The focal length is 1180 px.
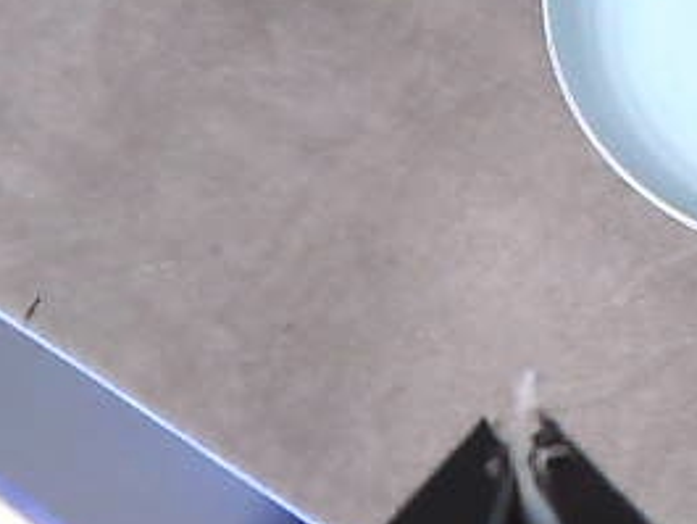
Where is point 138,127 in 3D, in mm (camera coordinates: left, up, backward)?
(77, 50, -454)

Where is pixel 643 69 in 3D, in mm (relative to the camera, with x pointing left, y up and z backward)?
(-96, 63, -376)

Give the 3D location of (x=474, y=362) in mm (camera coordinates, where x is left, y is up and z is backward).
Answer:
(-40, -32, -375)

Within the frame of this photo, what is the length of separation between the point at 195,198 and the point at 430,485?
334mm

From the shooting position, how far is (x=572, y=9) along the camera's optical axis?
38.2 centimetres

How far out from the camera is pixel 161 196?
0.441 metres

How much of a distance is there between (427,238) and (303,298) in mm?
47

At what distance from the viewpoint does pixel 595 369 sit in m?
0.358

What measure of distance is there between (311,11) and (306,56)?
18 mm

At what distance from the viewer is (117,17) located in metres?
0.475

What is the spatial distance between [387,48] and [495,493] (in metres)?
0.330

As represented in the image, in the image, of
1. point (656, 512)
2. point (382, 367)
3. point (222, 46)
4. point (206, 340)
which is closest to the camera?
point (656, 512)

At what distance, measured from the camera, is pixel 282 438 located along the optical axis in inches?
15.47

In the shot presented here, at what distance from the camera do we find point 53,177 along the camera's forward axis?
46.2 cm

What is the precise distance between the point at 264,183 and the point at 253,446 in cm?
9.3

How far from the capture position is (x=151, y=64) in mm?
461

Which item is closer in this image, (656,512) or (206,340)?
(656,512)

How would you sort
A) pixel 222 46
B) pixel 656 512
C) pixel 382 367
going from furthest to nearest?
pixel 222 46
pixel 382 367
pixel 656 512

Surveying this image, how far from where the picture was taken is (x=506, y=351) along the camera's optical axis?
37.2 centimetres

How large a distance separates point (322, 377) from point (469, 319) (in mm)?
53

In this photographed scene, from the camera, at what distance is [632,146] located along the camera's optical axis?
1.189ft

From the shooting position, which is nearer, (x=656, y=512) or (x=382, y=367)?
(x=656, y=512)
